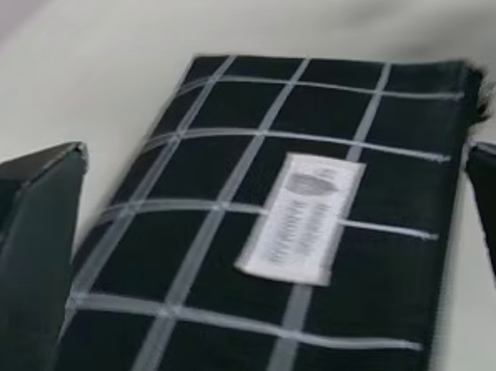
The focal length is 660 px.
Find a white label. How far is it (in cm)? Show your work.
Location: (293, 242)
Edge pixels: (266, 207), (338, 229)
Size in pixels = sqrt((338 - 266)^2 + (229 - 207)^2) = 75 px
Physical size: about 2.5 cm
Depth = focal length * physical size / size in pixels = 660 * 2.5 / 75 = 22.0 cm
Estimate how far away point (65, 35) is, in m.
0.41
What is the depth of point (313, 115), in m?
0.25
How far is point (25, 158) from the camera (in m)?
0.10
